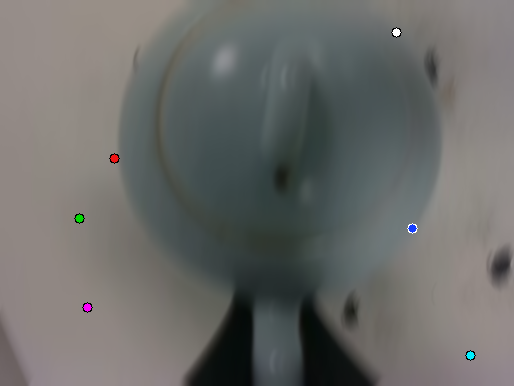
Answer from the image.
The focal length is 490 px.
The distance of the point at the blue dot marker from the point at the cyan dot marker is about 6.4 cm.
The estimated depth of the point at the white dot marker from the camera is 20.1 cm.
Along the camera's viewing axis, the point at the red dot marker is 28.1 cm out.
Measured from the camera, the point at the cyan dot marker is 22.0 cm away.
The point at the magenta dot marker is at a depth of 31.8 cm.
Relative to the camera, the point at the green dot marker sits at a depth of 30.4 cm.
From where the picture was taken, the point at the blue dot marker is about 21.3 cm away.
